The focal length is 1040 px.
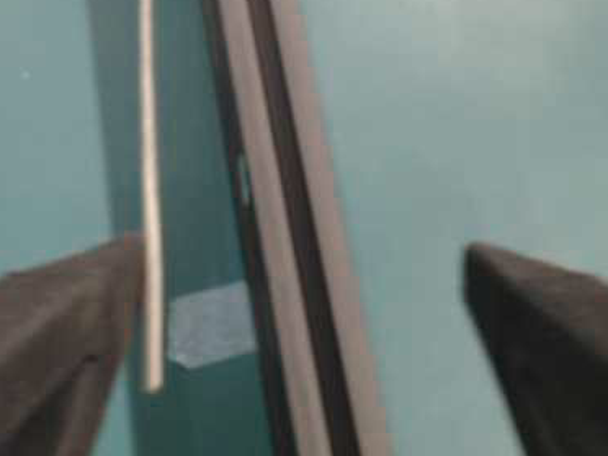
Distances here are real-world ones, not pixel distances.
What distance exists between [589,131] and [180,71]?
0.392 ft

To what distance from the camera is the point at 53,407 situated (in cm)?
14.0

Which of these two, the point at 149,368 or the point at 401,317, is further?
the point at 401,317

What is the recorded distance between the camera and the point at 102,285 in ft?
0.475

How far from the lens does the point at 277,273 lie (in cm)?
22.1

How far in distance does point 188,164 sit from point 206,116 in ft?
0.052

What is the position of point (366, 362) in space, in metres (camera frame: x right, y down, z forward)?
(0.013, 0.028, 0.215)

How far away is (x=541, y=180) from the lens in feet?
0.957

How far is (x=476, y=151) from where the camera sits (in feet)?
0.957

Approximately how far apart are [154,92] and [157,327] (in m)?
0.068

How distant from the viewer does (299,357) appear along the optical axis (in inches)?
8.27

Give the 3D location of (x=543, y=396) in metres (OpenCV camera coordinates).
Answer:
(0.032, 0.022, 0.139)

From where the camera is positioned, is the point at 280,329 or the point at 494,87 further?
the point at 494,87

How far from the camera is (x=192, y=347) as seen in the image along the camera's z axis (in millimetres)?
246

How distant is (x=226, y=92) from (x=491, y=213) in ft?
0.270

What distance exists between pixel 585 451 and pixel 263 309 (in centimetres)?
10.7

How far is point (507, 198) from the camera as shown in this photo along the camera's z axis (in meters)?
0.286

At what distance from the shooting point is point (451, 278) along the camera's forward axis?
0.271m

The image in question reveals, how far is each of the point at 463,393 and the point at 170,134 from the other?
100 mm

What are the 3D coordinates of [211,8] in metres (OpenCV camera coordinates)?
(-0.023, -0.056, 0.263)

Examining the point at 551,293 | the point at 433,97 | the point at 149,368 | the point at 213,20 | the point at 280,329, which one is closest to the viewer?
the point at 551,293

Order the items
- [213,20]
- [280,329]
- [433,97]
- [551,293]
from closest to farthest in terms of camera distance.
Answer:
[551,293] < [280,329] < [213,20] < [433,97]
